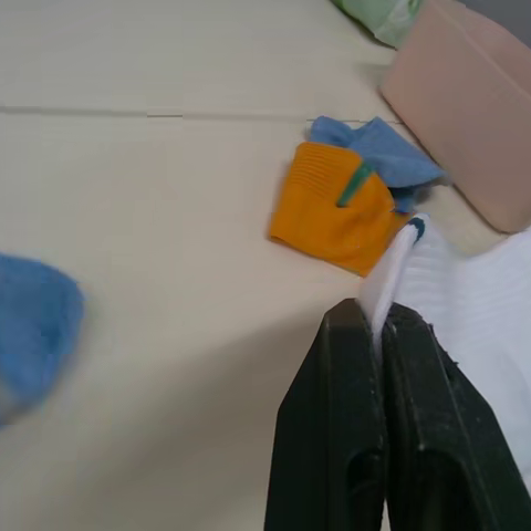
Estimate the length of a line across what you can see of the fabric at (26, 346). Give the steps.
Actual size ≈ 5.5 cm
Opposite edges: (26, 260), (26, 408)
Apparent size = 408 - 260 = 148 px
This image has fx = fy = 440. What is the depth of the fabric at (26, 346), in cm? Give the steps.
Distance from the camera = focal length · actual size / apparent size = 440 · 5.5 / 148 = 16.4 cm
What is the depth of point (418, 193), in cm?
36.0
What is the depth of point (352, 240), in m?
0.268
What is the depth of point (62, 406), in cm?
15.3
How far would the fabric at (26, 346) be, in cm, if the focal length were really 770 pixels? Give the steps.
Distance from the camera = focal length · actual size / apparent size = 770 · 5.5 / 148 = 28.6 cm
